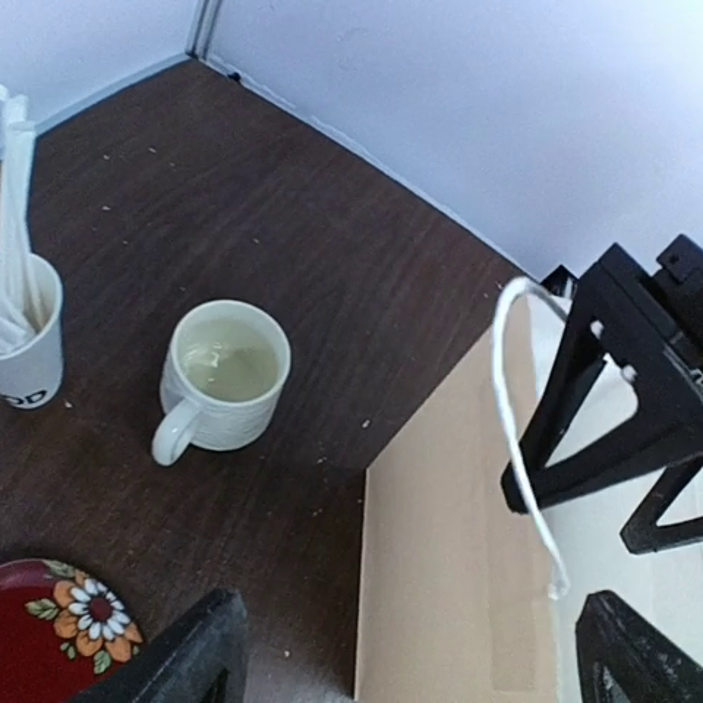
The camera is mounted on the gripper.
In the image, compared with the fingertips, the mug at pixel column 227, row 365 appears higher.
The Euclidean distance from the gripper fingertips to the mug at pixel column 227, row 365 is 36.3 cm.
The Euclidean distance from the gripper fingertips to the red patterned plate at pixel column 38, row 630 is 33.4 cm.
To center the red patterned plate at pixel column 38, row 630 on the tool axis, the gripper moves 26.4 cm to the left and 18.6 cm down.
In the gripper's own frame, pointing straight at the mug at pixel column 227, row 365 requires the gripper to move down.
